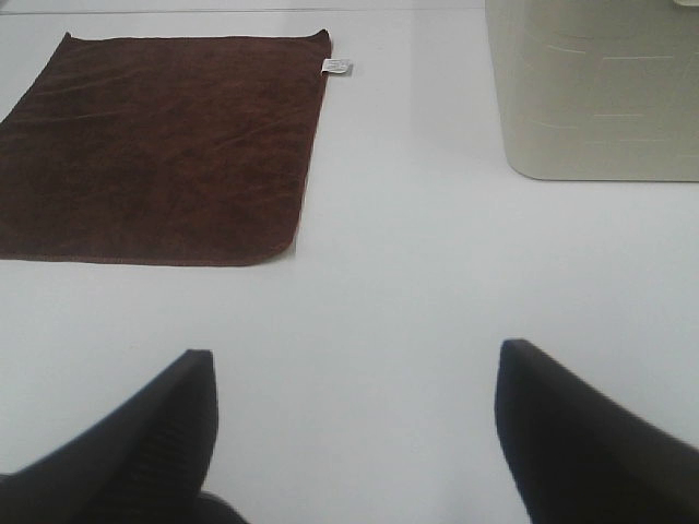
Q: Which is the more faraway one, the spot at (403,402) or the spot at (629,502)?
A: the spot at (403,402)
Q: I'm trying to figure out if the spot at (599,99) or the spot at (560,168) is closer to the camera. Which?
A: Pretty sure it's the spot at (599,99).
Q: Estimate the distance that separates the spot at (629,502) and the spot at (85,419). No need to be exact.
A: About 37 cm apart.
